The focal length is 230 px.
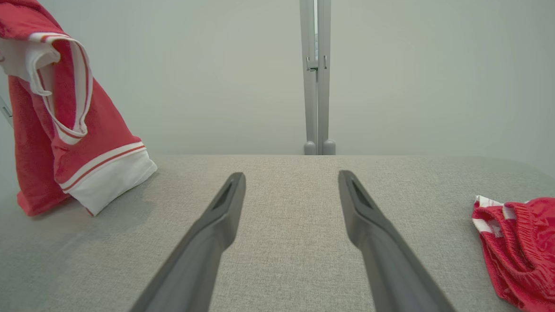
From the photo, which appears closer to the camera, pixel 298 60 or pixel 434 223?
pixel 434 223

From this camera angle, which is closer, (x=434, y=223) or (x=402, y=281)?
(x=402, y=281)

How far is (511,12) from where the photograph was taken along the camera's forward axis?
483mm

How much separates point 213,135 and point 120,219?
1.562 ft

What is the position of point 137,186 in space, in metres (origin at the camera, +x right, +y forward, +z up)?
(-0.242, 0.406, -0.054)

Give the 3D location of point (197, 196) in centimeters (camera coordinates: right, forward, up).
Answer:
(-12.2, 36.1, -6.3)

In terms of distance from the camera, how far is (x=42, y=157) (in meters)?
0.343

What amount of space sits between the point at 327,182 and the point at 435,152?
0.517 m

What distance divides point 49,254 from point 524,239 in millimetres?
546

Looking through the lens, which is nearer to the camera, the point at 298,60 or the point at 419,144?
the point at 298,60

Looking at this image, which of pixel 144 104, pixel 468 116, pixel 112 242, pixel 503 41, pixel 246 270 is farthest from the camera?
pixel 144 104

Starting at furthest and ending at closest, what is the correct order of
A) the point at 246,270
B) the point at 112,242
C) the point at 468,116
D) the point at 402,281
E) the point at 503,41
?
the point at 468,116
the point at 503,41
the point at 112,242
the point at 246,270
the point at 402,281

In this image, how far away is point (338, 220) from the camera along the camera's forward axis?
0.949ft

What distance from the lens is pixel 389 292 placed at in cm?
6.0

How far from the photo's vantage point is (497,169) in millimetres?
357

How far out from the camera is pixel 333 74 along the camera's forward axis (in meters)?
0.629

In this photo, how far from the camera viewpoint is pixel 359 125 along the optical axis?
68.7 cm

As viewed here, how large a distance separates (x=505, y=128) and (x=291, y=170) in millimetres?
646

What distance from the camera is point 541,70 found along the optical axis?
0.522m

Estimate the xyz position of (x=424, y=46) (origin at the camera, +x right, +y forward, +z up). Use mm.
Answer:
(358, 554, 267)

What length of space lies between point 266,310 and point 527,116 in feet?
2.662

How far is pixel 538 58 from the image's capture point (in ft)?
1.679

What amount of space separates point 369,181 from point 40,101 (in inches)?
18.09
